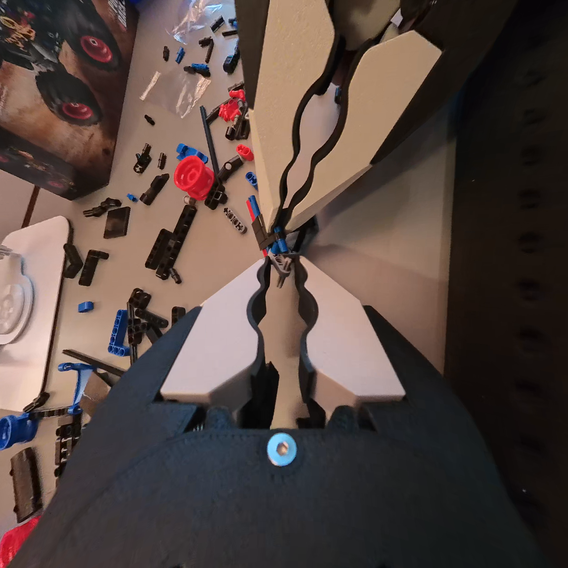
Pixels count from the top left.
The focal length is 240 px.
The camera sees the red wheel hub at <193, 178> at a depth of 211 millimetres.
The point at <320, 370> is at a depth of 69 millimetres.
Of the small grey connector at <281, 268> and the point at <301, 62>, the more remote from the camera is the small grey connector at <281, 268>.
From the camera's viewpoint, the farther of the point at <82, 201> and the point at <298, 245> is the point at <82, 201>.
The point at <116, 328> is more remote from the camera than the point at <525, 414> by 120 millimetres.
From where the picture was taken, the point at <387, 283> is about 145 millimetres away.
